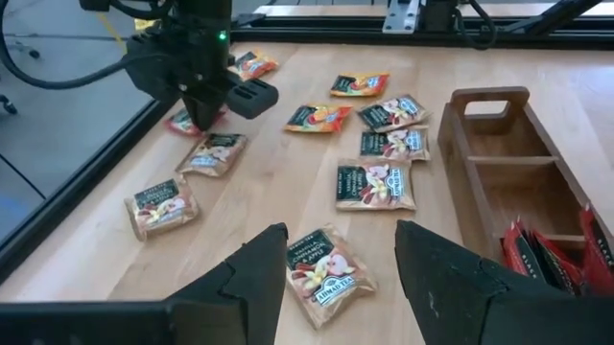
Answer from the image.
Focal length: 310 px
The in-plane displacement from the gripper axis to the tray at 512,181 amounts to 17.2 cm to the right and 4.4 cm down.
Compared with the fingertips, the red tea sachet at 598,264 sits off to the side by 15.1 cm to the right.
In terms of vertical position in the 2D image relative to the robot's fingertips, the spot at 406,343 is further down.
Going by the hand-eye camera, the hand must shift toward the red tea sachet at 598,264 down.
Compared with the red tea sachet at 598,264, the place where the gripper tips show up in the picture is higher.
